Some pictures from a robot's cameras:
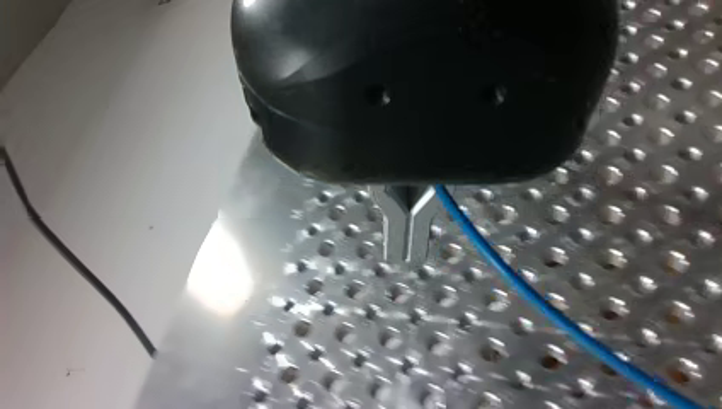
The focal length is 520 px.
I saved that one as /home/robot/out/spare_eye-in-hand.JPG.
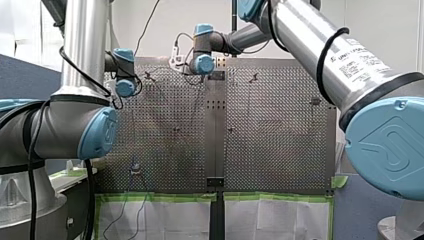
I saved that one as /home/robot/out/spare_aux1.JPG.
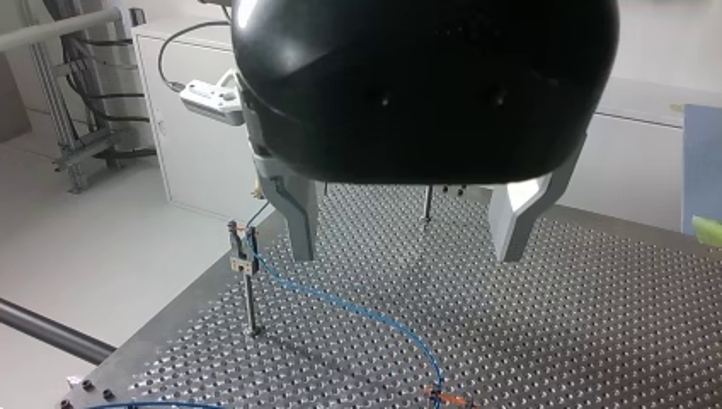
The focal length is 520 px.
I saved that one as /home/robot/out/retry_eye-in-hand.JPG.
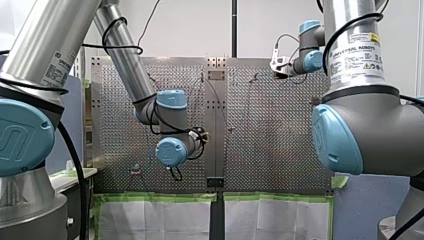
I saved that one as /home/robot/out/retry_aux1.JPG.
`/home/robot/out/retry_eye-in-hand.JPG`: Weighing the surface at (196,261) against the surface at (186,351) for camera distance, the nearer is the surface at (186,351).
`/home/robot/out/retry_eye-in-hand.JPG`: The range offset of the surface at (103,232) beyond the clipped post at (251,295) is 137 centimetres.
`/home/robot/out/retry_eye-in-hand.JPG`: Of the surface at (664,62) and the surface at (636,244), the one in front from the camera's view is the surface at (636,244).
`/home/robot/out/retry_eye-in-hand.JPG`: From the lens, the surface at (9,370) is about 145 centimetres away.
